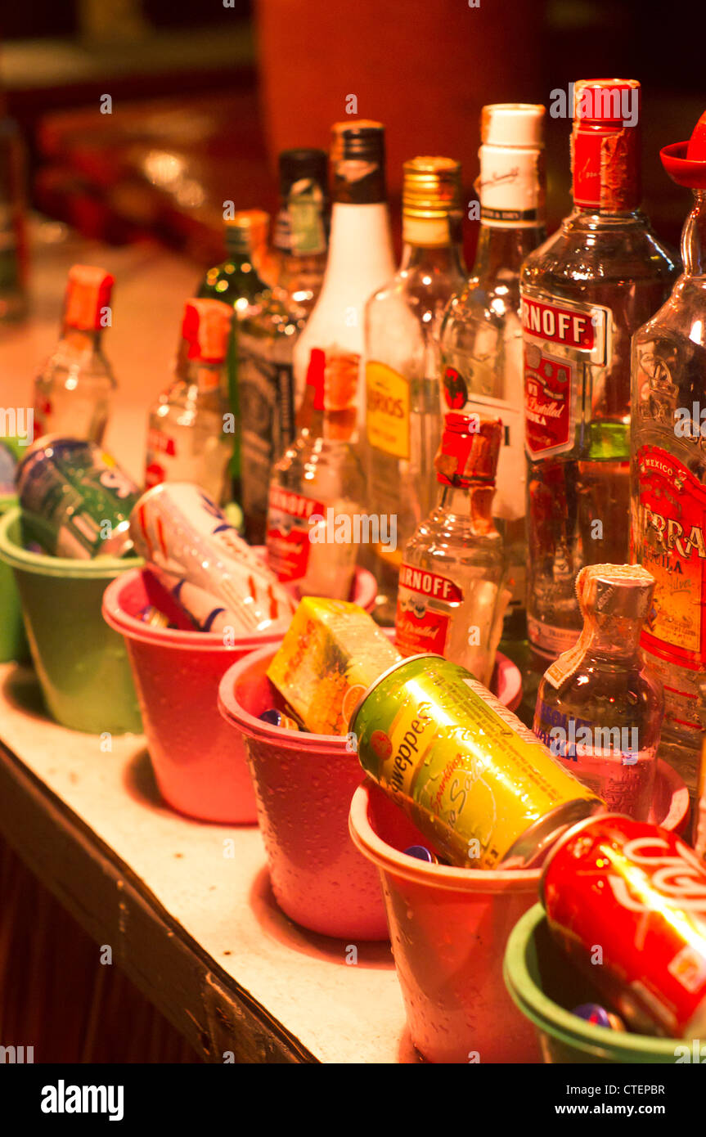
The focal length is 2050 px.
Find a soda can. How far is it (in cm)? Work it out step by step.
Position in the image: (464, 766)
Edges: (370, 687), (550, 842)
Size in pixels = sqrt((550 - 370)^2 + (842 - 687)^2) = 238 px
Physical size: about 10.7 cm
Depth = focal length * physical size / size in pixels = 2050 * 10.7 / 238 = 92.2 cm
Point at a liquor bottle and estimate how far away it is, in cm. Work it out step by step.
Position in the image: (584, 361)
Edges: (548, 658), (612, 79)
Size in pixels = sqrt((612 - 548)^2 + (658 - 79)^2) = 583 px
Physical size: about 29.9 cm
Depth = focal length * physical size / size in pixels = 2050 * 29.9 / 583 = 105.1 cm
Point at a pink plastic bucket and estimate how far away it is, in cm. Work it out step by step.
Position in the image: (461, 932)
Edges: (434, 1060), (471, 869)
Size in pixels = sqrt((471 - 434)^2 + (1060 - 869)^2) = 195 px
Physical size: about 9.0 cm
Depth = focal length * physical size / size in pixels = 2050 * 9.0 / 195 = 94.6 cm
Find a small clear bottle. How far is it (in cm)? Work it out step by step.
Position in the image: (458, 556)
Edges: (447, 658), (472, 415)
Size in pixels = sqrt((472 - 447)^2 + (658 - 415)^2) = 244 px
Physical size: about 12.9 cm
Depth = focal length * physical size / size in pixels = 2050 * 12.9 / 244 = 108.4 cm
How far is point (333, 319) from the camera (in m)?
1.28
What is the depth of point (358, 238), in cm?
126.9
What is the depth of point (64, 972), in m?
1.39
